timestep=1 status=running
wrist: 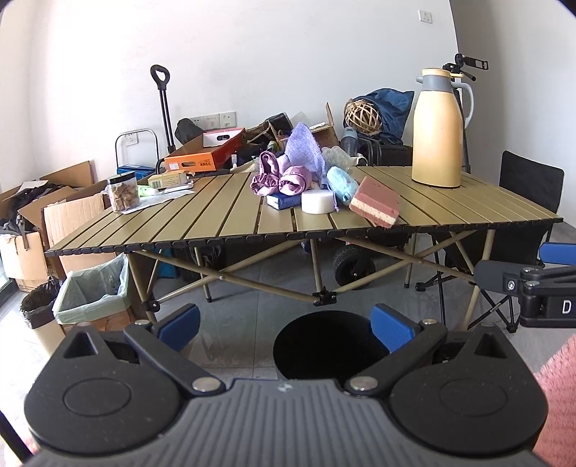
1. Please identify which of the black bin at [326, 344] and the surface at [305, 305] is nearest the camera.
black bin at [326, 344]
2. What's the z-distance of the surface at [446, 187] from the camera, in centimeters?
59.8
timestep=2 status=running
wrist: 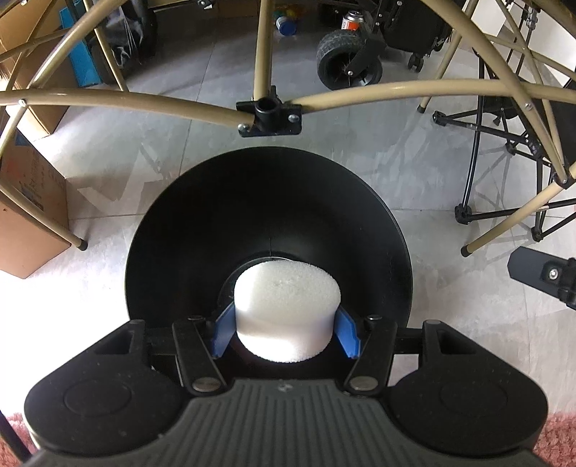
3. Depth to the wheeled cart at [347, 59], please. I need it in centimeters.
54.7
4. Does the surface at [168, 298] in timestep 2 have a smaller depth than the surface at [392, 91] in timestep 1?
yes
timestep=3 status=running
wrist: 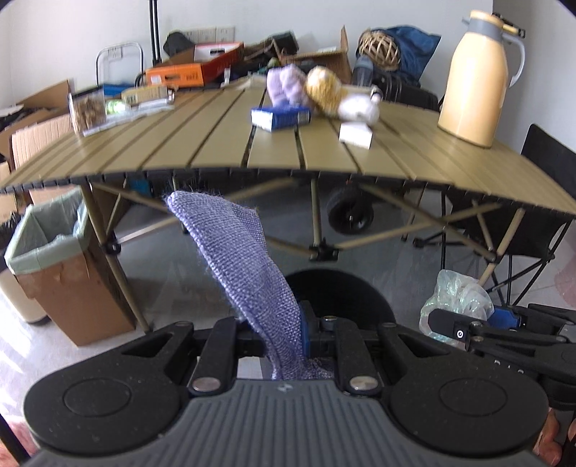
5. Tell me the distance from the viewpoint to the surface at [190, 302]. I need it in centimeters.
72.1
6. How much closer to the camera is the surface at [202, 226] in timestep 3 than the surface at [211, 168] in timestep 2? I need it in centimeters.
11.7
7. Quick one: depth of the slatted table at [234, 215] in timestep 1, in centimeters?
49.4
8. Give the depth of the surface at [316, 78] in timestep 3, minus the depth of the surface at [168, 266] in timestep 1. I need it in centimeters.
-85.2
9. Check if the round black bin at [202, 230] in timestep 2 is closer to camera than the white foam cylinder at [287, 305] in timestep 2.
no
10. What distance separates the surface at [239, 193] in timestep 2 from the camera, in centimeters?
25.7
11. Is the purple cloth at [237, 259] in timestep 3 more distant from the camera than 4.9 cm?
yes
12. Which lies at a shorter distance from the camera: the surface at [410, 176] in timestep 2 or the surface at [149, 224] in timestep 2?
surface at [149, 224] in timestep 2
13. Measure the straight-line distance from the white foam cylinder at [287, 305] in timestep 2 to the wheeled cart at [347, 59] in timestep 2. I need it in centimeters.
66.0
